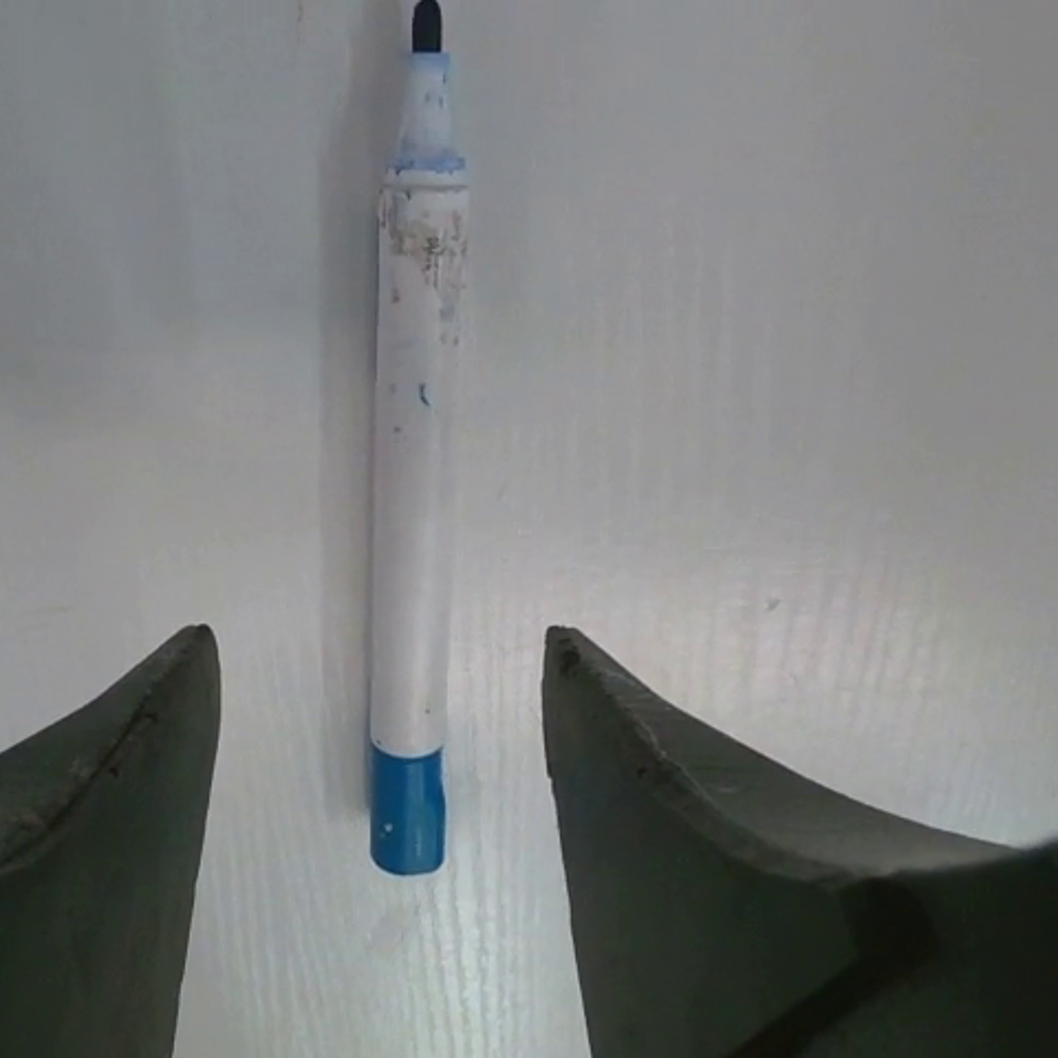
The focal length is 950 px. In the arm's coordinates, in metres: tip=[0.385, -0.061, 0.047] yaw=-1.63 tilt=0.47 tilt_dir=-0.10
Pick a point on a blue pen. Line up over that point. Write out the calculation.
Blue pen: at (408, 552)
Going straight down, the gripper lands at: (378, 554)
Gap right in the image ≈ 0.006 m
Gap up in the image ≈ 0.000 m
Image right, in the arm's axes = (cos(yaw), sin(yaw)) = (cos(-1.63), sin(-1.63)) = (-0.059, -0.998)
Image up, in the arm's axes = (-sin(yaw), cos(yaw)) = (0.998, -0.059)
Move = gap right · image right + gap up · image up = 0.006 · (-0.059, -0.998) + 0.000 · (0.998, -0.059) = (0.000, -0.006) m
Goal = tip + move = (0.385, -0.061) + (0.000, -0.006) = (0.385, -0.067) m
Length of the move = √(0.000² + (-0.006)²) = 0.006 m
Lined up to begin with (within 0.02 m)? 0.006 < 0.02, so yes
